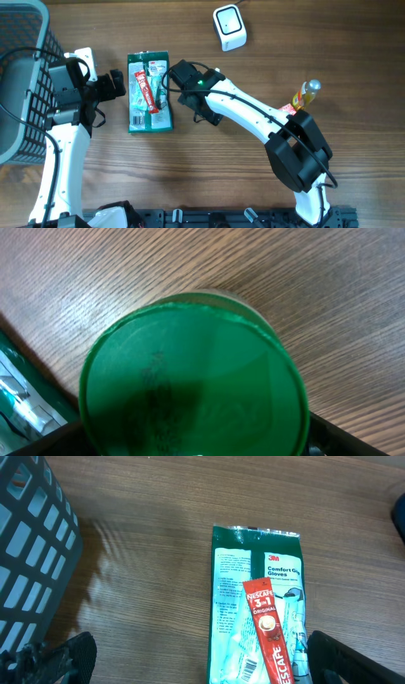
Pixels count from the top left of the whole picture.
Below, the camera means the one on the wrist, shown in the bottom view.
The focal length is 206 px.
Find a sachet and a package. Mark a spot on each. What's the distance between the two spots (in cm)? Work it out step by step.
Sachet: pixel (269, 627), depth ≈ 22.1 cm
Package: pixel (253, 583), depth ≈ 23.9 cm
Difference in the image plane ≈ 4.8 cm
Depth difference = 23.9 − 22.1 = 1.8 cm
Distance = √(difference in the image plane² + depth difference²) = √(4.8² + 1.8²) = 5.1 cm
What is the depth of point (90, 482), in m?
0.318
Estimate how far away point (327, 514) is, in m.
0.350
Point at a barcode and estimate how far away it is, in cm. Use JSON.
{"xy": [248, 670], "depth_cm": 22.0}
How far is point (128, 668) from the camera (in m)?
0.241
